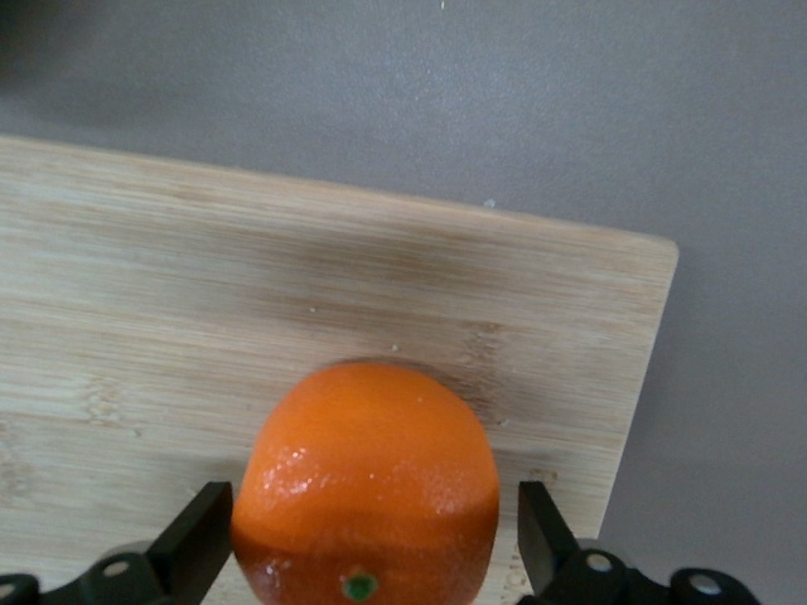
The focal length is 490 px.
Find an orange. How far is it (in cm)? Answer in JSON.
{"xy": [367, 460], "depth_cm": 11.8}
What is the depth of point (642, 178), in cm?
15.9
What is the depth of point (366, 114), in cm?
15.4
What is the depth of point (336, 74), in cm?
15.1
